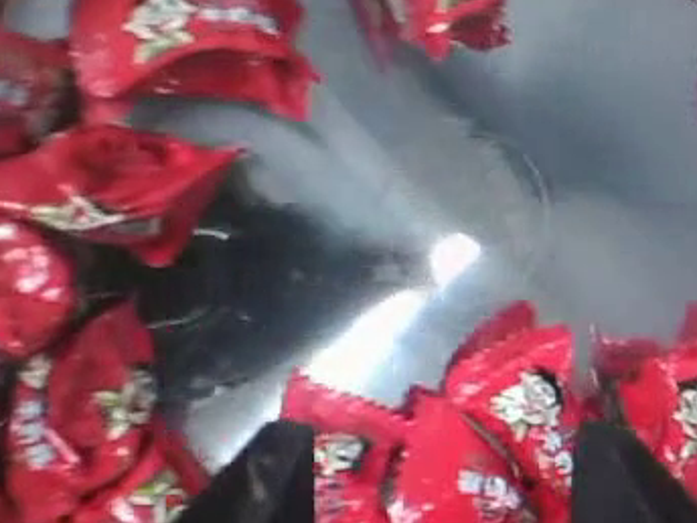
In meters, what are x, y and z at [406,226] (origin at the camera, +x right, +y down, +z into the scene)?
(0.012, -0.007, 0.209)

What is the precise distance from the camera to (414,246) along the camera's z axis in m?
0.210

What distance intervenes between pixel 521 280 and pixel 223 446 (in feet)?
0.233

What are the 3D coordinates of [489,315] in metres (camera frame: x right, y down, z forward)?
(0.030, 0.012, 0.214)

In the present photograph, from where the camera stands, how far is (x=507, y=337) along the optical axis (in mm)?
204

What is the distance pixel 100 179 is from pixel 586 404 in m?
0.110

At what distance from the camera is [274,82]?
18.8cm

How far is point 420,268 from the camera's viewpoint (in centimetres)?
21.1

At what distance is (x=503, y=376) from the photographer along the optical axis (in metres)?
0.203

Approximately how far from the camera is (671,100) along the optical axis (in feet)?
0.698

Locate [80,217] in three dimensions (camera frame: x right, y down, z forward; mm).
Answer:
(-46, -8, 180)

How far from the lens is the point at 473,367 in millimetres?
205

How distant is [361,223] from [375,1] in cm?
4.5

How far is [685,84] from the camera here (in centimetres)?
21.3

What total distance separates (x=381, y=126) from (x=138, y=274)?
5.6 centimetres

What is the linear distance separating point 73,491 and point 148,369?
25mm

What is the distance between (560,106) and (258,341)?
3.18 inches

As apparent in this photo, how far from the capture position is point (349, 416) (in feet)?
0.676
